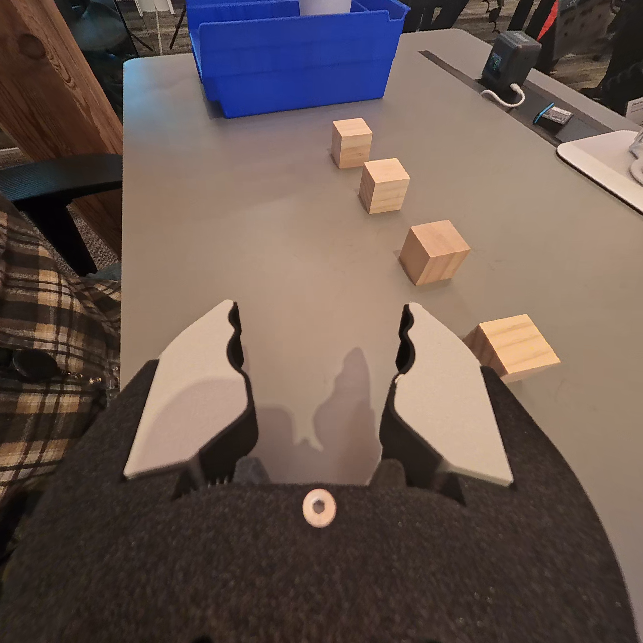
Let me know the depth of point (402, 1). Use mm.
Approximately 1727 mm
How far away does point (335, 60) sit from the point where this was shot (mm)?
Approximately 386 mm
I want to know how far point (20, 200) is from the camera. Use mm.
Approximately 385 mm
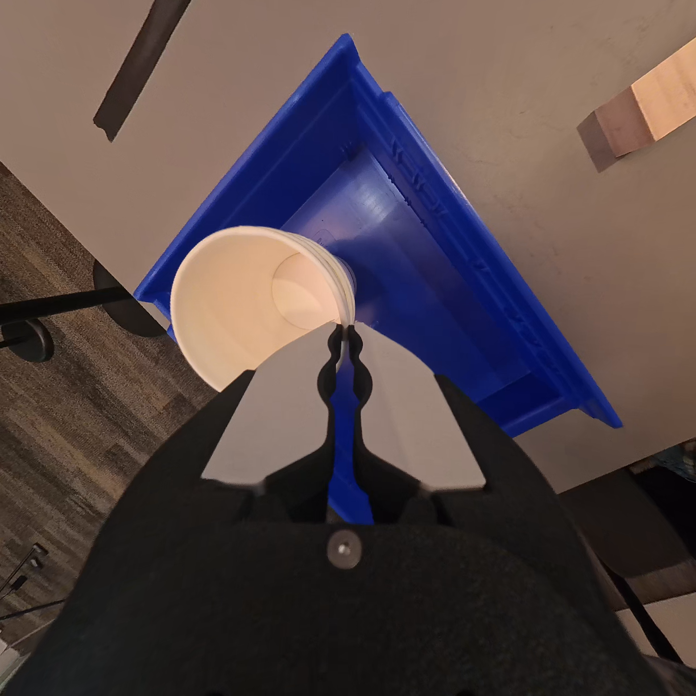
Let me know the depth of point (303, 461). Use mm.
Approximately 67 mm
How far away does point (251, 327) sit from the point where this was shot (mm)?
Approximately 170 mm
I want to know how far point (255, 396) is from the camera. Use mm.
Approximately 85 mm
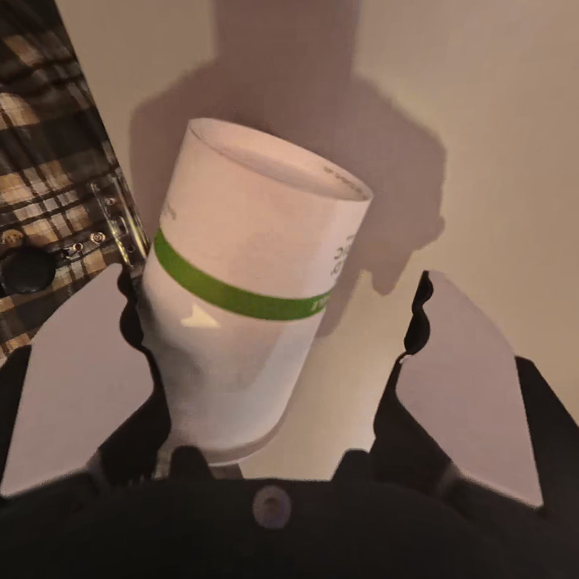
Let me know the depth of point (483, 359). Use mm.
Approximately 84 mm
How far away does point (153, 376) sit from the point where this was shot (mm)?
Approximately 73 mm
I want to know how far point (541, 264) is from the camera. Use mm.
Approximately 149 mm
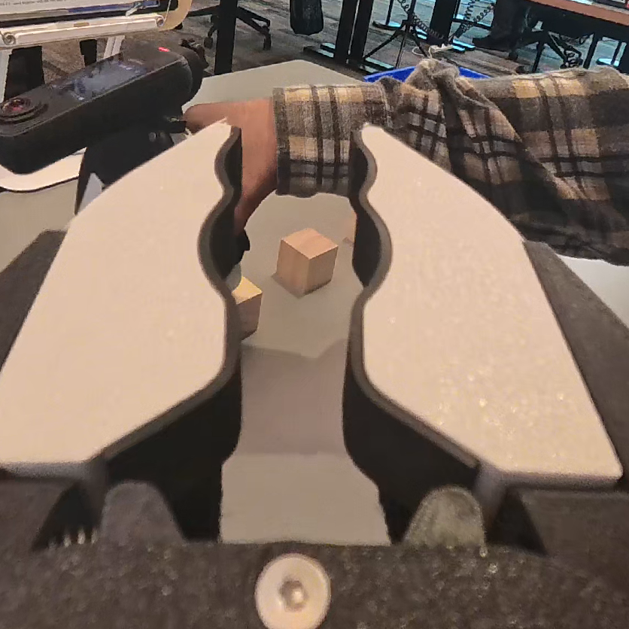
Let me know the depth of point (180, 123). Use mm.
Approximately 320 mm
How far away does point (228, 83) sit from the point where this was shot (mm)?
Approximately 969 mm
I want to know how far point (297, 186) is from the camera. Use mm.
Approximately 361 mm
